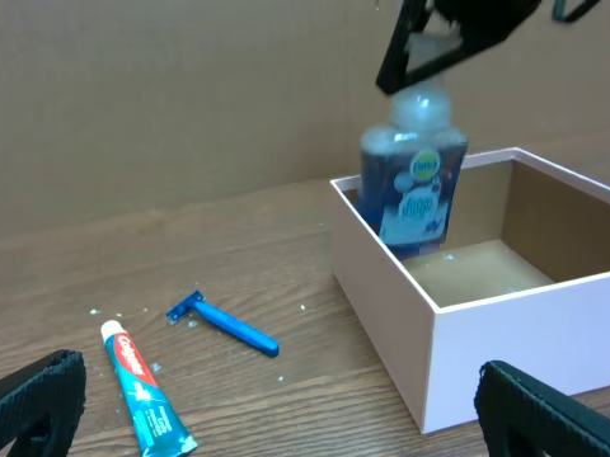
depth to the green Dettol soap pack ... Can't see any green Dettol soap pack.
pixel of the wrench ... Can't see any wrench.
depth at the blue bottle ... 31.3 centimetres.
